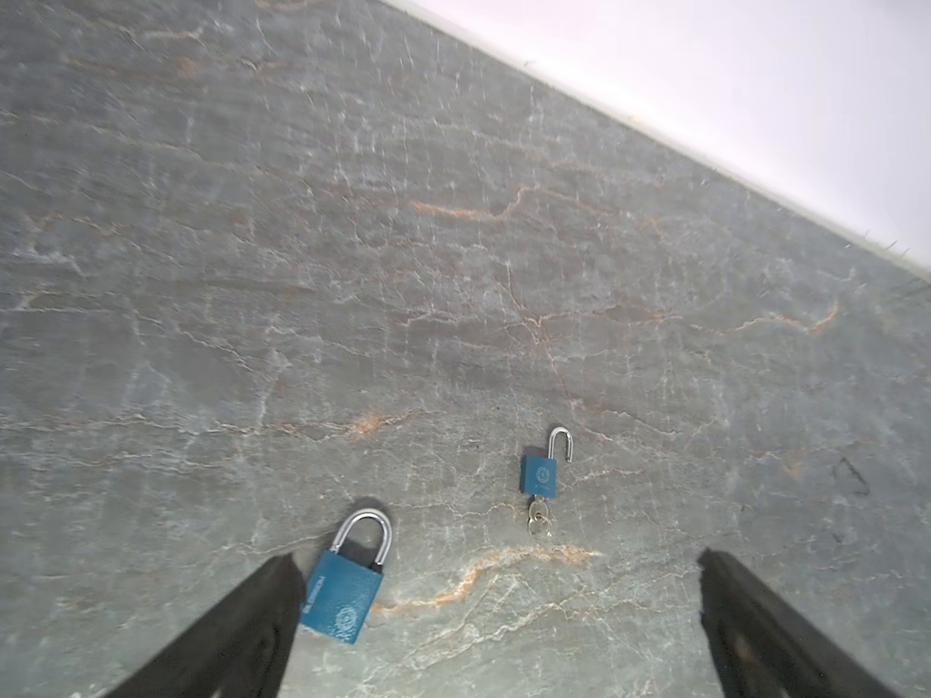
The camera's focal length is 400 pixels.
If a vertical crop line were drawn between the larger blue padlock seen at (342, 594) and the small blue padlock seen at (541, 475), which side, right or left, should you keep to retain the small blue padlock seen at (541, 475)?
Right.
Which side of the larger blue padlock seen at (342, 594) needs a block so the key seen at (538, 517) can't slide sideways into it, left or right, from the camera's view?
Right.
